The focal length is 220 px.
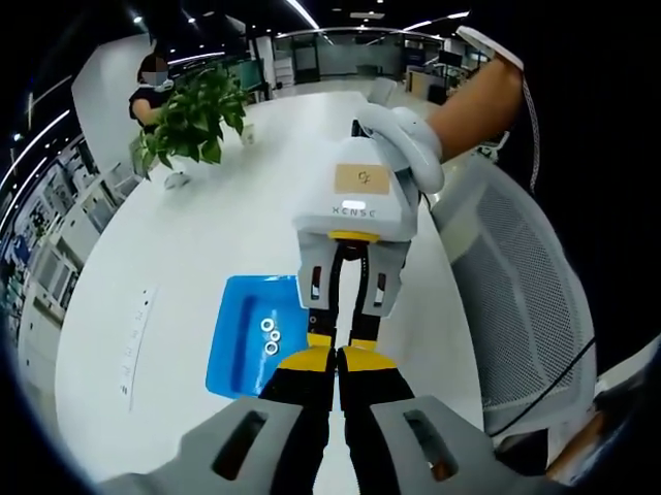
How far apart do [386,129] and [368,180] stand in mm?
29

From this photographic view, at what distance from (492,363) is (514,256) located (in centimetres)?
17.1

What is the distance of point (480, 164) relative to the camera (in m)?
0.301

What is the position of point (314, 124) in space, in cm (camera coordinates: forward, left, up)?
(82.4, 8.7, 53.4)

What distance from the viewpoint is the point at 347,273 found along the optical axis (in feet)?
1.126

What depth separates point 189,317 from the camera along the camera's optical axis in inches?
11.91

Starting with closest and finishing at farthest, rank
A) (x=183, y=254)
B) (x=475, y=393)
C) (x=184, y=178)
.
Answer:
(x=475, y=393), (x=183, y=254), (x=184, y=178)

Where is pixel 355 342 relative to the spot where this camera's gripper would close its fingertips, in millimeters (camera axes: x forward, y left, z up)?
(48, -13, -17)

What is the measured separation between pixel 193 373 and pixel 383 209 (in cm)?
34.7

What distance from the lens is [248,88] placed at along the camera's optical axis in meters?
1.270

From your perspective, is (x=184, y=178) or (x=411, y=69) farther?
(x=411, y=69)

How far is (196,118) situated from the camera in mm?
385

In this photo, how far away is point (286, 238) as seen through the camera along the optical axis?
40.1 cm

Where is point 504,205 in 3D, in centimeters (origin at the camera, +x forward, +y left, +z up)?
(27.2, -27.6, 7.0)

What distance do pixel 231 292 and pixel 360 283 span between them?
203 millimetres

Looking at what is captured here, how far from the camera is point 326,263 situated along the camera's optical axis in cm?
16.6

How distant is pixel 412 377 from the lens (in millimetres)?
232

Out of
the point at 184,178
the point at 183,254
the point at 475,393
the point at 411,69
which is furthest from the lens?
the point at 411,69

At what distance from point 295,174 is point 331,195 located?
490 mm

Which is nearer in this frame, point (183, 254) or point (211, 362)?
point (211, 362)

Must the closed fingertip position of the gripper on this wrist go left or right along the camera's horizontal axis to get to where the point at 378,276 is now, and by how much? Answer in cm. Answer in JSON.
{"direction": "right", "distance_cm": 2.9}

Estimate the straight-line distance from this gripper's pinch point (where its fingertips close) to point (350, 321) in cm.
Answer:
18.3

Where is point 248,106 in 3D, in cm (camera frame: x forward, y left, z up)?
(135.7, 68.1, 112.1)

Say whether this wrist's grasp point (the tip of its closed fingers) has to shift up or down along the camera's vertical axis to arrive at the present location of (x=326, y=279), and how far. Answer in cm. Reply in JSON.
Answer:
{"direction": "up", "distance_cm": 3.4}

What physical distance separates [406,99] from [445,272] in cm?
491.5

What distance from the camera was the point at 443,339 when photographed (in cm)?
26.0

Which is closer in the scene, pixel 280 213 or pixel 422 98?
pixel 280 213
